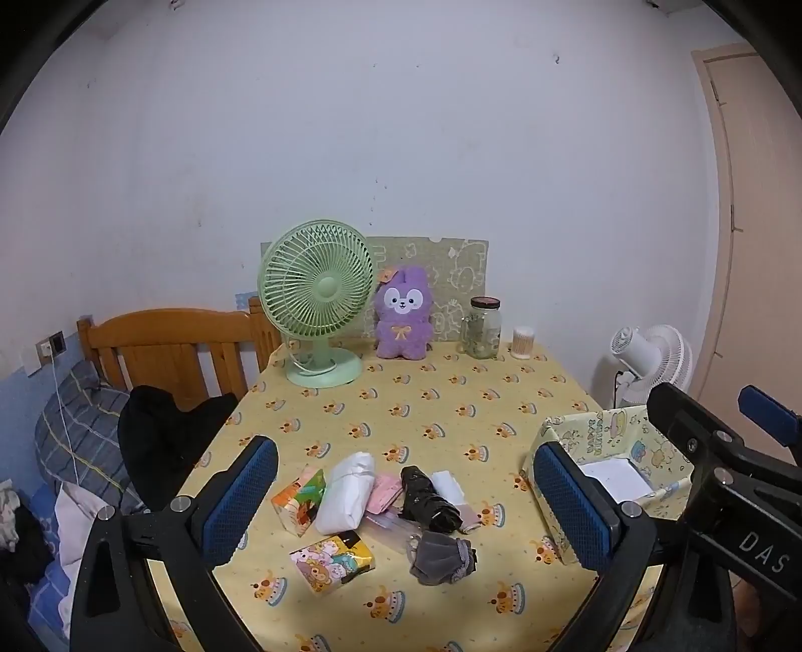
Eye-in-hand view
Assuming x increases rightward, does the swab holder @ (x=523, y=342) have a smaller x-coordinate than the image's centre pixel? -> no
If a list named the black roll @ (x=430, y=499) as the bulky one and the purple plush @ (x=403, y=315) as the compact one, would the list contain an error? -> yes
